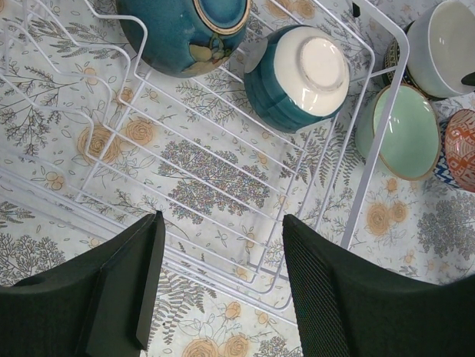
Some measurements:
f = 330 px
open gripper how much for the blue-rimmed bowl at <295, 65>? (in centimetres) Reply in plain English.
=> The real-world width of the blue-rimmed bowl at <295, 65> is close to 10.4 cm.
